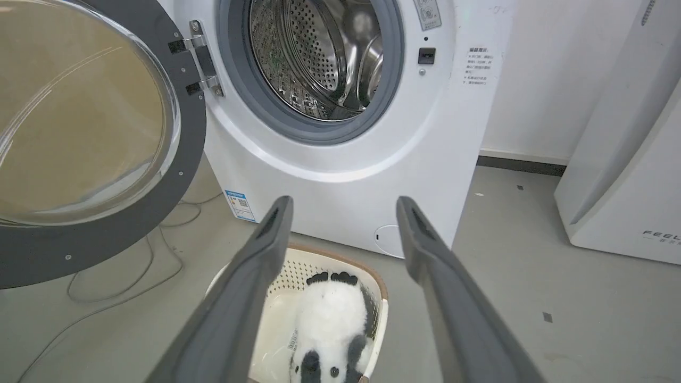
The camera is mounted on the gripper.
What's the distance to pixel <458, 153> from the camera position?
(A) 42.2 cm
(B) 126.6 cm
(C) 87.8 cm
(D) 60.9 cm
(A)
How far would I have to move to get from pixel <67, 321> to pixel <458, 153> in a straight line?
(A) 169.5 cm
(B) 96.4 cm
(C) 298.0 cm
(B)
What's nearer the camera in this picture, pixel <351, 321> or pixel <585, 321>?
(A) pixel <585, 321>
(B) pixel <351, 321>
(B)
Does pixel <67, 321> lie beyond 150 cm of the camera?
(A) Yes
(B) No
(B)
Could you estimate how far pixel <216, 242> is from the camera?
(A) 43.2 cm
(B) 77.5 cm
(B)
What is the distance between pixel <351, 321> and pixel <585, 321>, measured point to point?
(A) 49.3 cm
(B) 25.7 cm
(A)
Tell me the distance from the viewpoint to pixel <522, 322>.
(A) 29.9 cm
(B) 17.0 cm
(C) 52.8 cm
(C)
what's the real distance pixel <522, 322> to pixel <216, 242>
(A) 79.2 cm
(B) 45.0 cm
(A)
